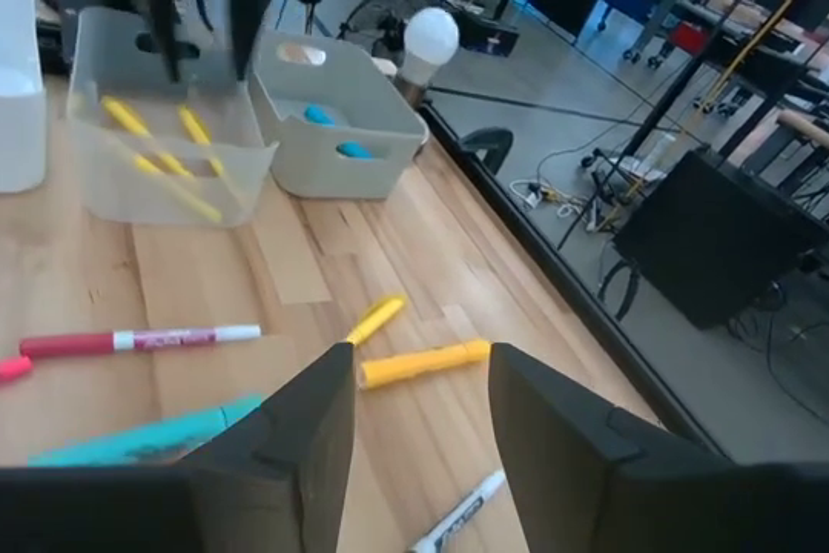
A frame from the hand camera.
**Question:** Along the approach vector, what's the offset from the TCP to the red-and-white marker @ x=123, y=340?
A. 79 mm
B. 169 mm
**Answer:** B

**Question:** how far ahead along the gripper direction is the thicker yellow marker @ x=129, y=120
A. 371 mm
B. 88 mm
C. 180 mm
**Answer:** A

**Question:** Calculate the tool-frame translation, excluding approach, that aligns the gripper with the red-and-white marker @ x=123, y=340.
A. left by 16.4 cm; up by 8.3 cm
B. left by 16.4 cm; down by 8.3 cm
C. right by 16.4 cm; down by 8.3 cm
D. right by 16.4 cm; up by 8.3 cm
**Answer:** B

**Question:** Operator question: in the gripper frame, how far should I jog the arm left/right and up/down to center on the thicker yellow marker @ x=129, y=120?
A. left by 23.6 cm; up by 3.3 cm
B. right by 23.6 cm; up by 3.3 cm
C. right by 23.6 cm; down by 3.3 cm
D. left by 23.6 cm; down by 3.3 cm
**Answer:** A

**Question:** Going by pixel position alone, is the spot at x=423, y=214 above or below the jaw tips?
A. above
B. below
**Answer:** A

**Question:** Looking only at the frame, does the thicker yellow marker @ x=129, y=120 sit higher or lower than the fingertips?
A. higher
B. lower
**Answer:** A

